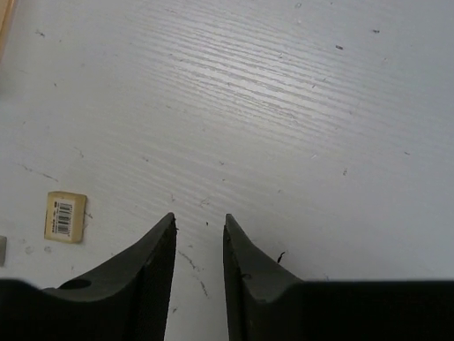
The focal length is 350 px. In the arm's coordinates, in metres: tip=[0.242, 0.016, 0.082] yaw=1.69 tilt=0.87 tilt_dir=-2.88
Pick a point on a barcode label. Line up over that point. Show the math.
Barcode label: at (63, 207)
Going straight down, the gripper lands at: (222, 206)
Error right in the picture ≈ -0.104 m
Error up in the picture ≈ -0.003 m
Picture right, in the arm's axes = (cos(yaw), sin(yaw)) = (cos(1.69), sin(1.69)) = (-0.119, 0.993)
Picture up, in the arm's axes = (-sin(yaw), cos(yaw)) = (-0.993, -0.119)
Move = error right × picture right + error up × picture up = -0.104 × (-0.119, 0.993) + (-0.003) × (-0.993, -0.119) = (0.015, -0.103) m
Goal = tip + move = (0.242, 0.016) + (0.015, -0.103) = (0.257, -0.087) m
Length of the move = √(0.015² + (-0.103)²) = 0.104 m
Lined up to begin with (within 0.02 m)? 0.104 ≥ 0.02, so no
